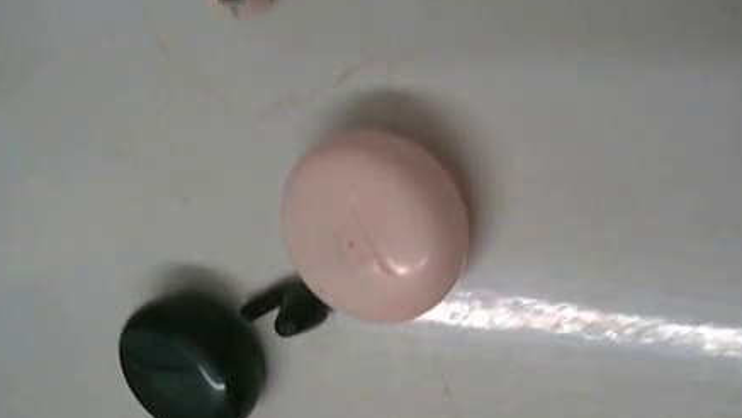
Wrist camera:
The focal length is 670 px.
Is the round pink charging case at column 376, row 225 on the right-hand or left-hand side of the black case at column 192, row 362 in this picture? right
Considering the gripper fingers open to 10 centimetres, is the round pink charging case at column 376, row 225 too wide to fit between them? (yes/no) no
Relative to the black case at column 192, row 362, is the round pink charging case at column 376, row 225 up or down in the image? up
